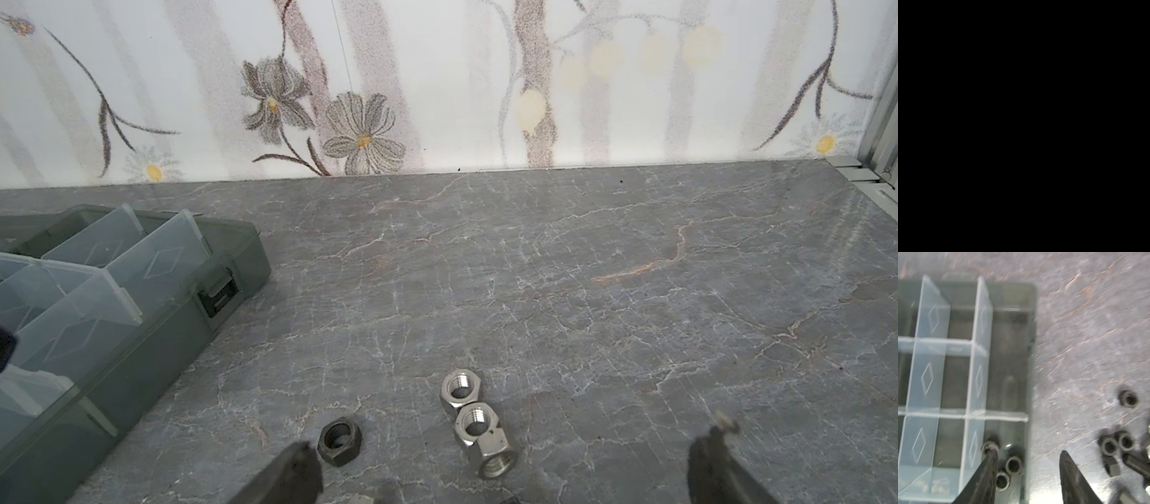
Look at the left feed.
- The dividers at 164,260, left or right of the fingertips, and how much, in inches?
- It comes to 10.2 inches to the left.
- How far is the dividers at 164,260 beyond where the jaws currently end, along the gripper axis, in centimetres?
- 22.6 centimetres from the fingertips.
